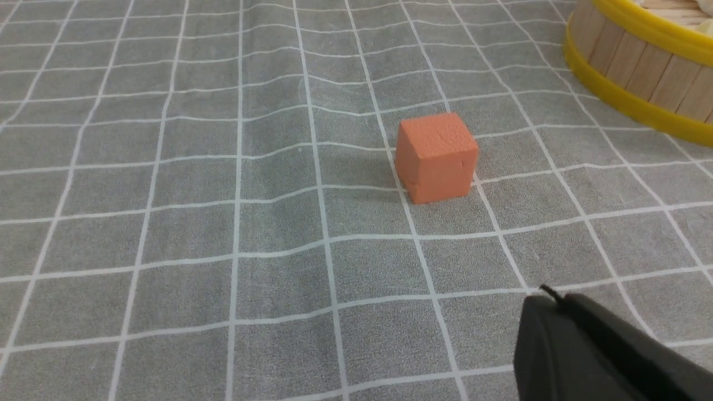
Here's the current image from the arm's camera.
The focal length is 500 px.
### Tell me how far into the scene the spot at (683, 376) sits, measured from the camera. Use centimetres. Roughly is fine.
8 cm

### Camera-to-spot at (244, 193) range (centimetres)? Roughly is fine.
29 cm

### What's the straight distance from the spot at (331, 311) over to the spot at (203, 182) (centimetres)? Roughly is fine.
12 cm

